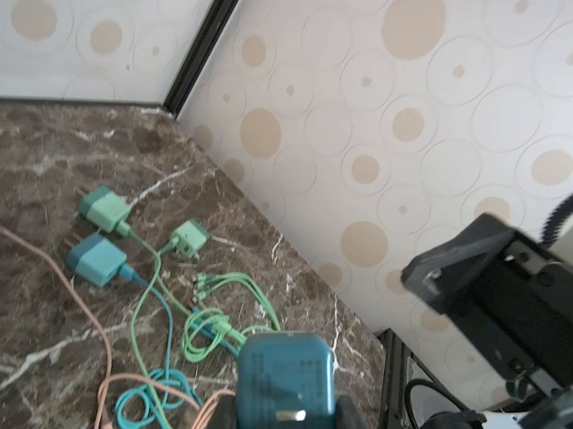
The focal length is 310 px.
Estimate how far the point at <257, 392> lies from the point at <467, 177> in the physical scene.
63.6 centimetres.
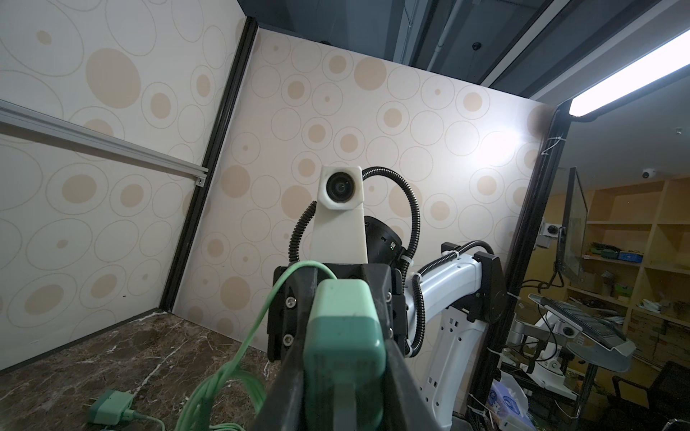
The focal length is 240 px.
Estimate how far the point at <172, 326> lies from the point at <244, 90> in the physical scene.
72.4 centimetres.
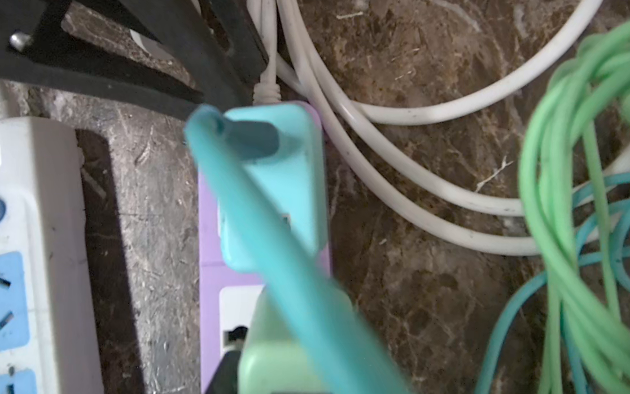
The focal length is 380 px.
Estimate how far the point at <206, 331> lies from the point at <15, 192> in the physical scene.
9.5 centimetres.
